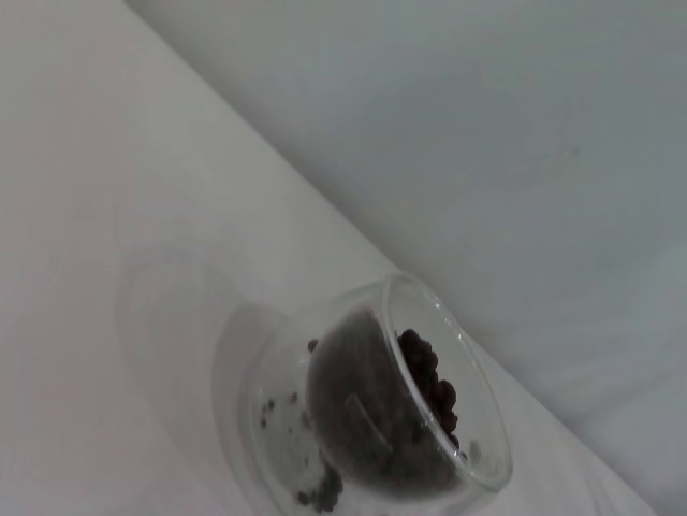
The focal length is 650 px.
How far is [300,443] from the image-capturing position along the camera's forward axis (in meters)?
0.27

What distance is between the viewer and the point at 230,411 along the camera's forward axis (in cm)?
25.2

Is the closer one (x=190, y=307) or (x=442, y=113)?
(x=190, y=307)

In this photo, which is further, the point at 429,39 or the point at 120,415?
the point at 429,39

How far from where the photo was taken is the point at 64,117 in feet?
0.84

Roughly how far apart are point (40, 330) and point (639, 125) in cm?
41.6

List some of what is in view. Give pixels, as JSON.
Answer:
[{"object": "glass", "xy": [473, 450]}]

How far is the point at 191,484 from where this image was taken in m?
0.22

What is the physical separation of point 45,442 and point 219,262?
0.426 feet

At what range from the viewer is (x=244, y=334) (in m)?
0.29

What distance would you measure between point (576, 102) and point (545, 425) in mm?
339

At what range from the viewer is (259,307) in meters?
0.31

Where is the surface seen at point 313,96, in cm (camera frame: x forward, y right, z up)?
(41.4, -1.4, 10.4)

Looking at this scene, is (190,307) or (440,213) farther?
(440,213)

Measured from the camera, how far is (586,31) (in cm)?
40.6

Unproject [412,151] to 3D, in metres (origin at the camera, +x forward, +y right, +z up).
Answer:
(0.453, 0.053, 0.076)

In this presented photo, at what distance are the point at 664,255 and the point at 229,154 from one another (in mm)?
390

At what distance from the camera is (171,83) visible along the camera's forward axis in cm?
34.7
